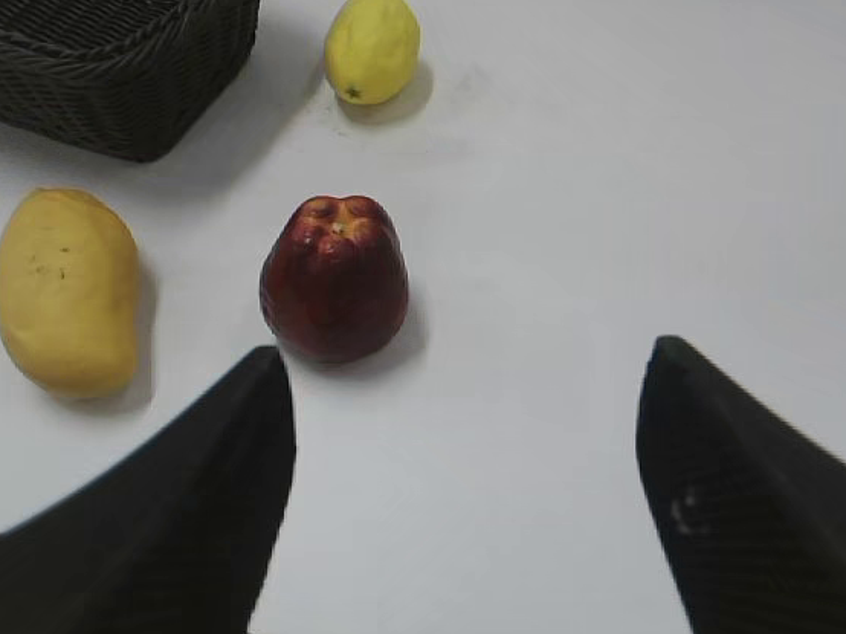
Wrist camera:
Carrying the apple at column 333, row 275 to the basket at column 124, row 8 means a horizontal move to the left in the frame.
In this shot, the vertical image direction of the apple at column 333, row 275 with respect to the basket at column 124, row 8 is down.
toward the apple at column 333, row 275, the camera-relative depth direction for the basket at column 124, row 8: closer
